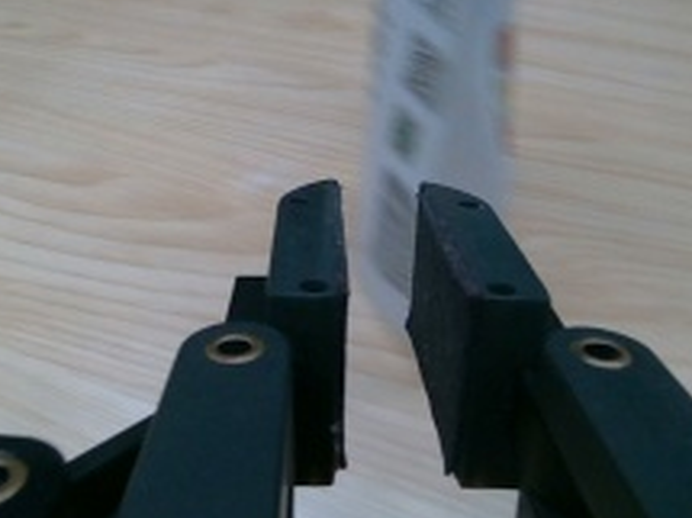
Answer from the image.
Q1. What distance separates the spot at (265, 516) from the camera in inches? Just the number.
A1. 2.0

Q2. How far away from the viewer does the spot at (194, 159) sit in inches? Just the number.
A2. 10.7

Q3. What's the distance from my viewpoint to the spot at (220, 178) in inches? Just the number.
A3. 10.3

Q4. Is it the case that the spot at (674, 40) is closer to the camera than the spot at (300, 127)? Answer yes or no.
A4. no

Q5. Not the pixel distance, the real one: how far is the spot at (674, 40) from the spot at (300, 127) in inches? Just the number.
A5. 8.1

